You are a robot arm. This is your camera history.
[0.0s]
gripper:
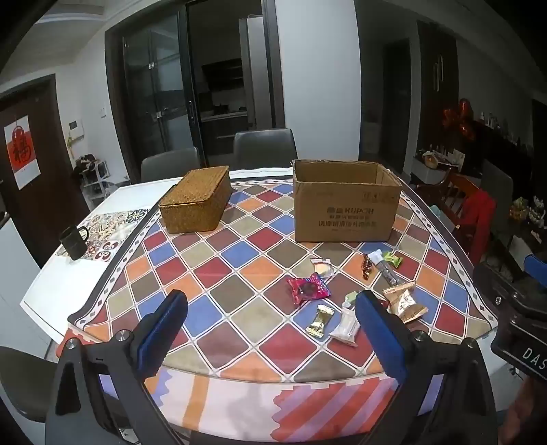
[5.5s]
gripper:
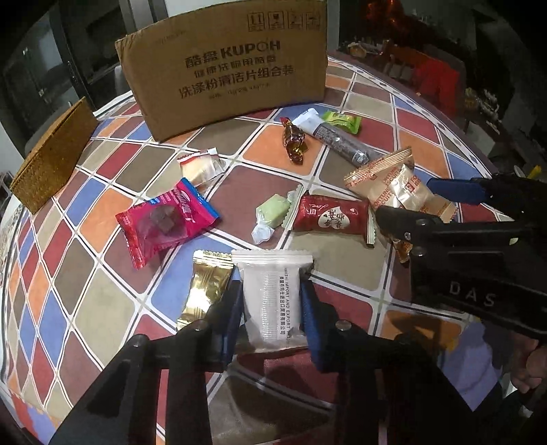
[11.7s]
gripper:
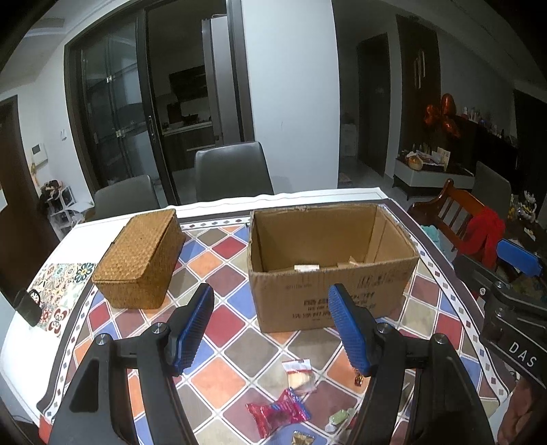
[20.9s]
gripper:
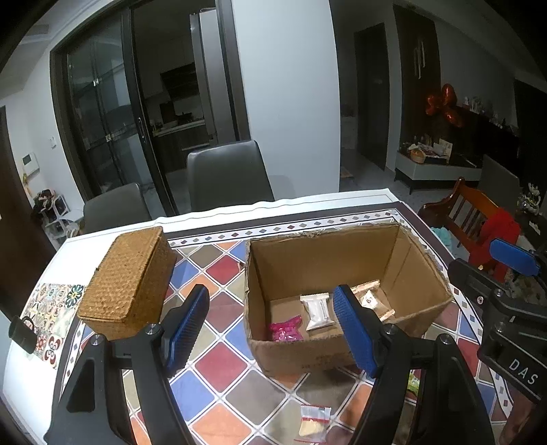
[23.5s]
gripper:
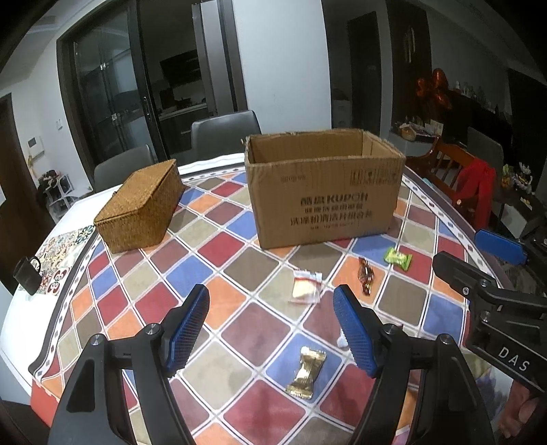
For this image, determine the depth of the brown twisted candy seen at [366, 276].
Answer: 267 mm
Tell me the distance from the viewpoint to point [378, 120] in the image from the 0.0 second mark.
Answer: 3010 mm
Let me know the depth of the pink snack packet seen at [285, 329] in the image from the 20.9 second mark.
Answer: 296 mm
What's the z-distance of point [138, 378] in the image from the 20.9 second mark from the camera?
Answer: 47 mm
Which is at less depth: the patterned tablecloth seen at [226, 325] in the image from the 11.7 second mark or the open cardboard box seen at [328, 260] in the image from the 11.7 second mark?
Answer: the patterned tablecloth
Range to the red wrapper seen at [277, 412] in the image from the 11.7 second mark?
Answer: 197 mm
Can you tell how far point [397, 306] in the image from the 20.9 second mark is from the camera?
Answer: 293 mm
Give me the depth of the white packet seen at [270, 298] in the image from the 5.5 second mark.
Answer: 104 mm
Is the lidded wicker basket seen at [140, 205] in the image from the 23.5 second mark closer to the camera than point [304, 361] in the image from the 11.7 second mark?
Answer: no
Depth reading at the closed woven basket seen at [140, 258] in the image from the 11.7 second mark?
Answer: 365 mm
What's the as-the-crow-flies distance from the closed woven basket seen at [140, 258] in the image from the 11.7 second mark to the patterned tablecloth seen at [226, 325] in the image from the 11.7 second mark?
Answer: 216 mm
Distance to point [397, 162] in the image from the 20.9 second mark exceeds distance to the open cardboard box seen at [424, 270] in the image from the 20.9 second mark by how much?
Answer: 1860 mm
